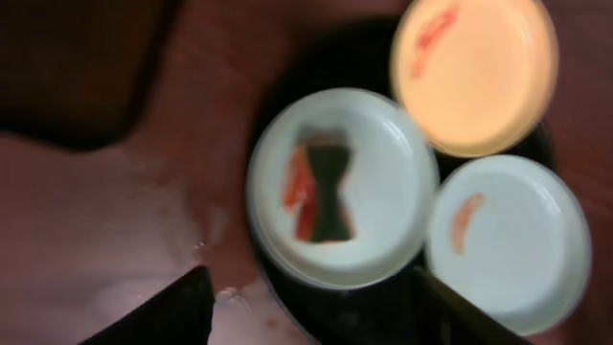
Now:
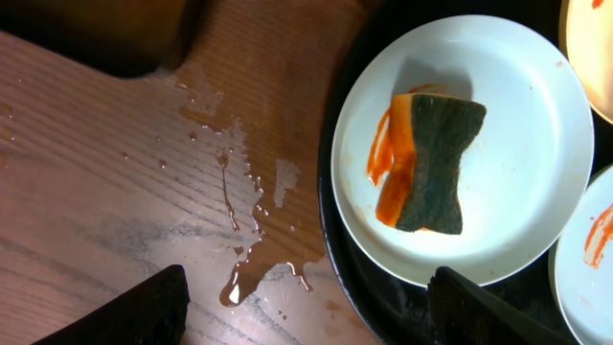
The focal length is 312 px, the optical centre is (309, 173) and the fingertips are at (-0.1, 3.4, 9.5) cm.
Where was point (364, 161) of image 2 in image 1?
[278, 198]
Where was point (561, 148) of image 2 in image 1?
[416, 170]
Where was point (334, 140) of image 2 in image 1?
[254, 185]
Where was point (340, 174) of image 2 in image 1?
[263, 210]
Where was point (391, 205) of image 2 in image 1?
[303, 226]
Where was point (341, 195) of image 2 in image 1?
[263, 226]
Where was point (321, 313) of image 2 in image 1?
[263, 331]
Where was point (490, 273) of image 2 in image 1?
[387, 271]
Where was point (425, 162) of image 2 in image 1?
[322, 191]
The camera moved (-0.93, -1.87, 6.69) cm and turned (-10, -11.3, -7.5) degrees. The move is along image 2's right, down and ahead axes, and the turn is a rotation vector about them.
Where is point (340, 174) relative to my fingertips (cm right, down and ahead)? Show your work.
Same point in image 1: (263, 210)
Lens distortion: small
Corrected for the turn = (263, 210) rotated by (10, 11.3, 7.5) degrees = (324, 153)
Shift in y = 153 − 174 = -21 px
Pixels from centre = 153 − 173 = -20 px
Depth = (focal length × move down − pixels from centre × move ahead) ÷ shift = (312 × (-1.87) − (-20) × 6.69) ÷ (-21) = (-583.44 − (-133.8)) ÷ (-21) = -449.64 ÷ (-21) = 21.4 cm
Right of the camera = (x − centre x) × depth ÷ focal length = (340 − 309) × 21.4 ÷ 312 = 2.1 cm
Down from the camera = (y − centre y) × depth ÷ focal length = (174 − 173) × 21.4 ÷ 312 = 0.1 cm
Offset = (right, down, depth) − fingertips = (2.1, 0.1, 21.4) − (-0.1, 3.4, 9.5) = (2.2, -3.3, 11.9) cm
If I closed now, would that point be between the fingertips? no
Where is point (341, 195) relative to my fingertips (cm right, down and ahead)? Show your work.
Same point in image 1: (263, 226)
Lens distortion: small
Corrected for the turn = (263, 226) rotated by (10, 11.3, 7.5) degrees = (322, 168)
Shift in y = 168 − 195 = -27 px
Pixels from centre = 168 − 173 = -5 px
Depth = (focal length × move down − pixels from centre × move ahead) ÷ shift = (312 × (-1.87) − (-5) × 6.69) ÷ (-27) = (-583.44 − (-33.45)) ÷ (-27) = -549.99 ÷ (-27) = 20.4 cm
Right of the camera = (x − centre x) × depth ÷ focal length = (341 − 309) × 20.4 ÷ 312 = 2.1 cm
Down from the camera = (y − centre y) × depth ÷ focal length = (195 − 173) × 20.4 ÷ 312 = 1.4 cm
Offset = (right, down, depth) − fingertips = (2.1, 1.4, 20.4) − (-0.1, 3.4, 9.5) = (2.2, -2.0, 10.9) cm
If I closed now, would that point be between the fingertips? no
